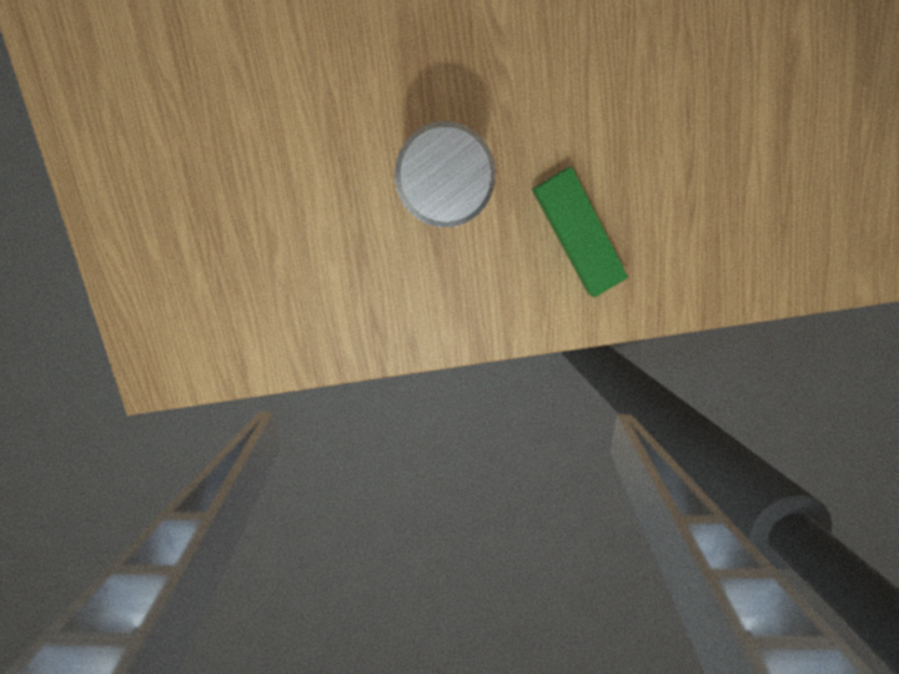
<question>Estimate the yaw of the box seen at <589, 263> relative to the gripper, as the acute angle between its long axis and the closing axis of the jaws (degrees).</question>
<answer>58</answer>
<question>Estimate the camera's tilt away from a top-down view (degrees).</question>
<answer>15</answer>
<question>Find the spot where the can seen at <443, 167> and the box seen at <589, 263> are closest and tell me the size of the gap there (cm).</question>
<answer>4.8</answer>
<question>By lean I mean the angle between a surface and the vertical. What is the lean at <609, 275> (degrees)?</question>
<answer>90</answer>
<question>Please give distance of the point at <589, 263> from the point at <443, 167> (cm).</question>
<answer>18.2</answer>
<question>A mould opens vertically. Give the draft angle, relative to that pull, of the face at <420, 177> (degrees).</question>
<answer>90</answer>
